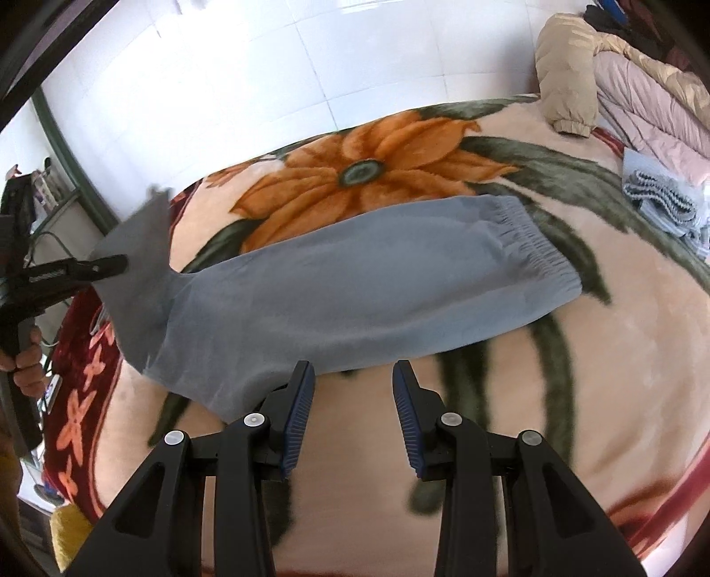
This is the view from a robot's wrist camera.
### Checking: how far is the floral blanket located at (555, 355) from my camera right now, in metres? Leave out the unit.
0.146

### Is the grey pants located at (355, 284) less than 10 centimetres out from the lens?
No

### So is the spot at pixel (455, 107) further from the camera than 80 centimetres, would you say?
No

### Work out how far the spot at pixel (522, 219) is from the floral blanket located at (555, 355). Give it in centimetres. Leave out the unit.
12.3

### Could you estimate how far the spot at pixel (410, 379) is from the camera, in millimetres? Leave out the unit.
101

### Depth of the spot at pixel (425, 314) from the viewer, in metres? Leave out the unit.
0.195

